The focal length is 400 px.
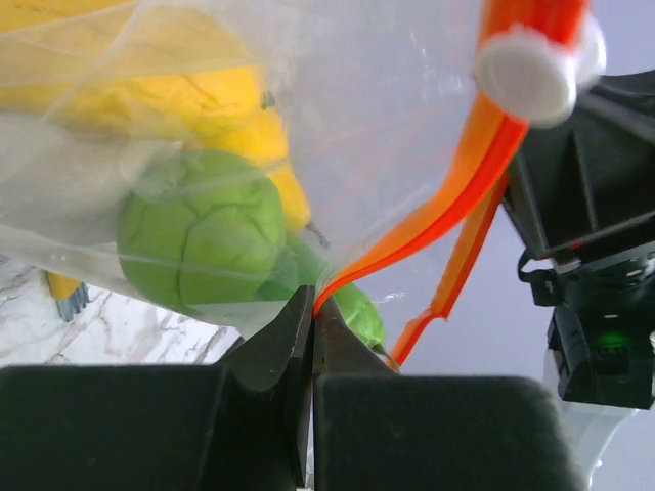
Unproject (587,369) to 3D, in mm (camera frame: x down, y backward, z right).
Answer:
(81, -270, 176)

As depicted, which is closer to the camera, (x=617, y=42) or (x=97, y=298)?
(x=97, y=298)

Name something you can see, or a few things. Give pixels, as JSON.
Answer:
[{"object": "white slider", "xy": [527, 67]}, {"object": "orange zipper", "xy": [466, 169]}]

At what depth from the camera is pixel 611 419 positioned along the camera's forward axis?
311 millimetres

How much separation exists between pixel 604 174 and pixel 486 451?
0.568 ft

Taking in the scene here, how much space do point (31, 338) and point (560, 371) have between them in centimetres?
37.3

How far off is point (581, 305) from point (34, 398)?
0.959 ft

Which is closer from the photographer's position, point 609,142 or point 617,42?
point 609,142

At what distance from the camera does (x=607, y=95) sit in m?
0.161

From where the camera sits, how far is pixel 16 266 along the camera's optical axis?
23.3 centimetres

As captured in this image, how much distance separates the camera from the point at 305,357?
8.4 cm

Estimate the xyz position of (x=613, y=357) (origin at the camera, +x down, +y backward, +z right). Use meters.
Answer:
(0.070, -0.258, 0.184)

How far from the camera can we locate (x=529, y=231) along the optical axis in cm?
17.6

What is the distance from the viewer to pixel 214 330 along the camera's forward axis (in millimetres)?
552

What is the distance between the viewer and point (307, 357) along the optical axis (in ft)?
0.276

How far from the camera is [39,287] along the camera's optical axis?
252 mm

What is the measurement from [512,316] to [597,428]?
1.365 ft

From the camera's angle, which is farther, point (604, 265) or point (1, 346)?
point (1, 346)
